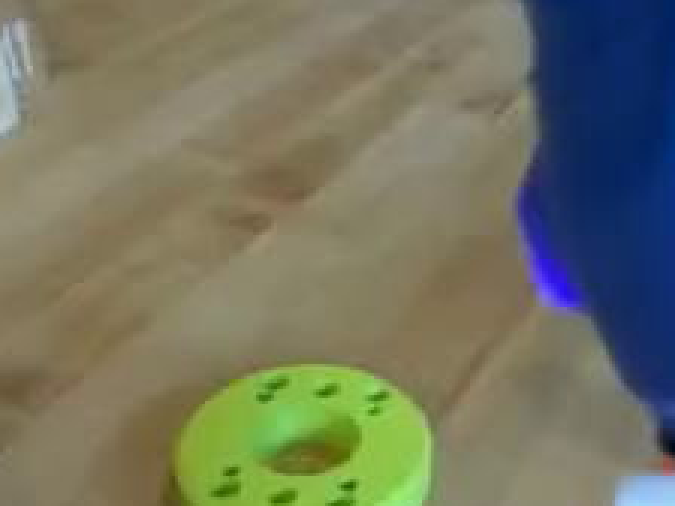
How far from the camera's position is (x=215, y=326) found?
0.491m

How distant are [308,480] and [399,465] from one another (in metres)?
0.031

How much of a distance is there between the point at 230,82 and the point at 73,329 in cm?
26.1

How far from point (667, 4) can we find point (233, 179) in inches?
21.18

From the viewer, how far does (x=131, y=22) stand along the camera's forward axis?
79.2cm

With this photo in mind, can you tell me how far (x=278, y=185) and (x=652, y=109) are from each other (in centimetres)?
52.5

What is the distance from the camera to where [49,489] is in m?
0.411

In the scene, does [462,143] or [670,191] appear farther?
[462,143]

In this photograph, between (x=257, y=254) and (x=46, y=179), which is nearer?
(x=257, y=254)

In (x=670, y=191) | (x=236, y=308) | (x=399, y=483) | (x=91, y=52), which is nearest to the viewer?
(x=670, y=191)

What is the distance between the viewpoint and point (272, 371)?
42.8 cm

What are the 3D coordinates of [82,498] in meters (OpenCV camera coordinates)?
(-0.088, 0.087, 0.406)

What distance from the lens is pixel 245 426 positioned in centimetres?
40.6

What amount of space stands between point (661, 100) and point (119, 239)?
0.497m

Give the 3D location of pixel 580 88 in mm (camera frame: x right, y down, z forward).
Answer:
(18, -12, 82)

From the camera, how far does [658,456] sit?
1.342 feet

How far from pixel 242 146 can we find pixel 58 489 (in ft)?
0.900

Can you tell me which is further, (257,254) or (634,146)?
(257,254)

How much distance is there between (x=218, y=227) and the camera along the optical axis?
0.564 metres

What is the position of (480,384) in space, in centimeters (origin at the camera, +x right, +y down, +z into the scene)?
(5.9, 5.4, 45.2)

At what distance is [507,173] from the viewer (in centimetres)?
61.2

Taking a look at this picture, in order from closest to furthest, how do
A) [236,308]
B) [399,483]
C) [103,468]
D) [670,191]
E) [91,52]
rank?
[670,191] < [399,483] < [103,468] < [236,308] < [91,52]

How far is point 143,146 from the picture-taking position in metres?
0.641
